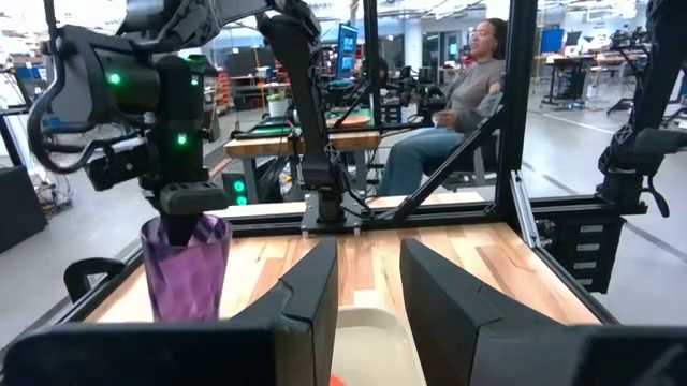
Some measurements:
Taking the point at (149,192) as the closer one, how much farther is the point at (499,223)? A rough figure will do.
The point at (499,223) is farther by 37 cm.

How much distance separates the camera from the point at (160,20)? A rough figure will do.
Estimated at 30 cm.

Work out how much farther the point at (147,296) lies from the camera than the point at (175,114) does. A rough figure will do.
Estimated 25 cm.

